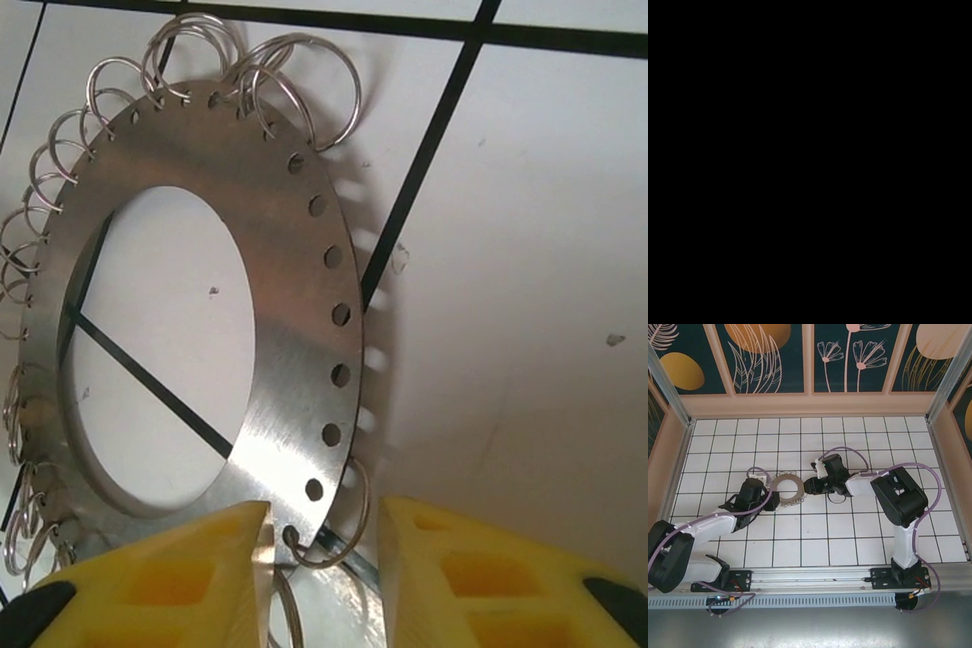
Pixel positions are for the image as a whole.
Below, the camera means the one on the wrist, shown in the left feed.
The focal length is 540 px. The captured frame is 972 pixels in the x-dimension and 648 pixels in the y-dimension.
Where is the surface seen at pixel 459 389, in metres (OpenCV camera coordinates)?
(0.024, 0.011, 0.093)

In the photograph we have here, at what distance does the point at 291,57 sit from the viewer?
0.419ft

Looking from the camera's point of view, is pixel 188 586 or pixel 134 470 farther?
pixel 134 470

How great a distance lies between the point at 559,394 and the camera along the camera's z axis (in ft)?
0.28

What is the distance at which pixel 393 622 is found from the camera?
78mm

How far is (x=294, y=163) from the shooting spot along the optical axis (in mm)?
117

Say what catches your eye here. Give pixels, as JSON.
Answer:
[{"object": "keyring", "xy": [288, 310]}]

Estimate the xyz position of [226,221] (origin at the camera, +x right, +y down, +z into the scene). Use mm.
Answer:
(-23, -25, 128)

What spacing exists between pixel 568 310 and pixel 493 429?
0.02 m

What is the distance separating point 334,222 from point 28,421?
131 millimetres

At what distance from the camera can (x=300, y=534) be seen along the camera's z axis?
0.343 ft

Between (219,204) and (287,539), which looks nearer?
(287,539)

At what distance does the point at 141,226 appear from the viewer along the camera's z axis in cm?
15.6

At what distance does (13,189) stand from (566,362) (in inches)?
8.54

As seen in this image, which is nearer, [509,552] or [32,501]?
[509,552]

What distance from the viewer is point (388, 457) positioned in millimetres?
100

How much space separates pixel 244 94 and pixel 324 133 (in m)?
0.03

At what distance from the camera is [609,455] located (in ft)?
0.26
